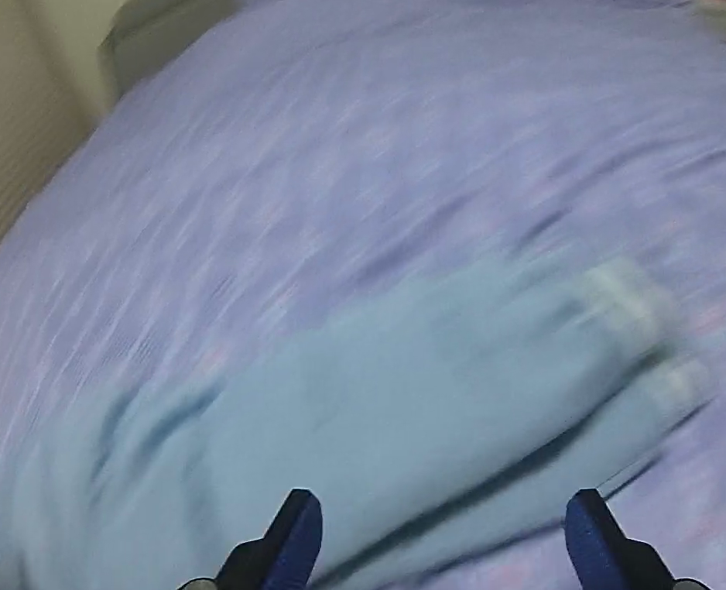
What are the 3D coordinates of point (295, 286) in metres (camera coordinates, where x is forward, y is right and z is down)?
(0.372, -0.053, -0.007)

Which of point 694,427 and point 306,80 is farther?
point 306,80

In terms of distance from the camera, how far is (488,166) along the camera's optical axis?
41.3cm

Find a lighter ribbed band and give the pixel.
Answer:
(631, 298)

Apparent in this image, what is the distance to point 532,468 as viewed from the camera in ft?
0.695

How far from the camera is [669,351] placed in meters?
0.233

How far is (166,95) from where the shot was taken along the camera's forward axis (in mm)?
1114

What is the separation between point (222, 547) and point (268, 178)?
397 mm

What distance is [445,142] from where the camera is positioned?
466 mm

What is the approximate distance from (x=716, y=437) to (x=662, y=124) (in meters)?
0.347

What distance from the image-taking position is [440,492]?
20.5 cm

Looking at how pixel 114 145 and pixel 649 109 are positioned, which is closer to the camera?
pixel 649 109

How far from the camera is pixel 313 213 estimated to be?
0.438 m

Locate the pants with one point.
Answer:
(358,406)

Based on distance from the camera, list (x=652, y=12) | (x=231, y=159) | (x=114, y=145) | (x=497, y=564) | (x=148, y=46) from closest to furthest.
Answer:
(x=497, y=564) < (x=231, y=159) < (x=652, y=12) < (x=114, y=145) < (x=148, y=46)

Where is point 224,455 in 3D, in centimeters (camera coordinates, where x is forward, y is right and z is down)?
(25.7, -8.1, 8.8)

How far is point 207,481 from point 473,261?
0.746ft

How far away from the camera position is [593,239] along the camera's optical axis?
31.8 centimetres

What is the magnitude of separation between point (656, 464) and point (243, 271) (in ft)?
1.132
